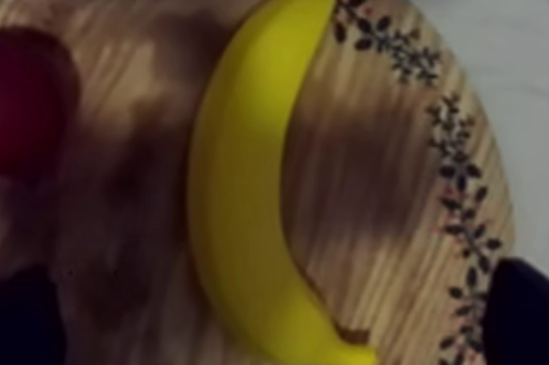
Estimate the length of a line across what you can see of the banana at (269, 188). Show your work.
True span ≈ 12.2 cm
Opposite edges: (250, 16), (290, 363)
Span in pixels = sqrt((290 - 250)^2 + (363 - 16)^2) = 349 px
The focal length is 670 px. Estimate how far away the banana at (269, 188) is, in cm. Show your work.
Depth = focal length * true span / span in pixels = 670 * 12.2 / 349 = 23.4 cm
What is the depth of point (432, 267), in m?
0.266
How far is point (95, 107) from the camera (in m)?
0.228
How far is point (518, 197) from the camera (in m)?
0.281
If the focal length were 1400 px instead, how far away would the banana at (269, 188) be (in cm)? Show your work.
Depth = focal length * true span / span in pixels = 1400 * 12.2 / 349 = 48.9 cm
